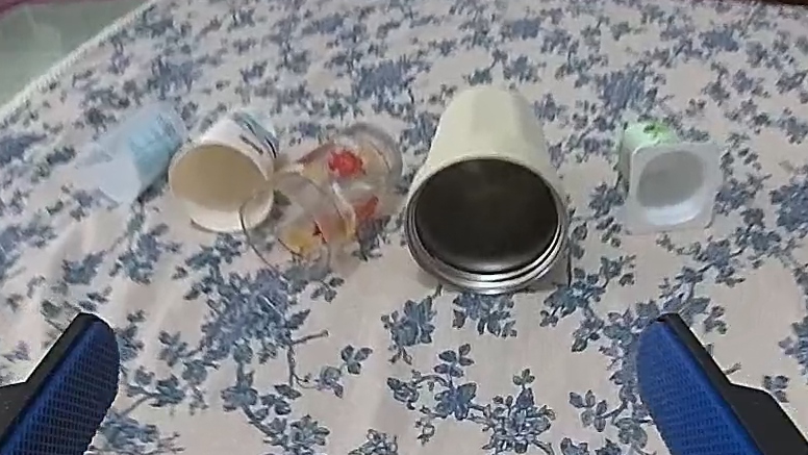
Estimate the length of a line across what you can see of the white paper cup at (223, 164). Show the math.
True size ≈ 6.8 cm
Edge pixels: (200, 136), (265, 215)
Size in pixels = √((265 − 200)² + (215 − 136)²) = 102 px
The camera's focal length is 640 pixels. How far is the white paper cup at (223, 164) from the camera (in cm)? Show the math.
Depth = focal length × true size / size in pixels = 640 × 6.8 / 102 = 42.7 cm
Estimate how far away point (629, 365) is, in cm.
30.6
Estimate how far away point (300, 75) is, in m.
0.646
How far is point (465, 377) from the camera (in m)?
0.314
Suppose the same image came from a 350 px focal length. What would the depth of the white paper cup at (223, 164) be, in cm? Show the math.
Depth = focal length × true size / size in pixels = 350 × 6.8 / 102 = 23.3 cm
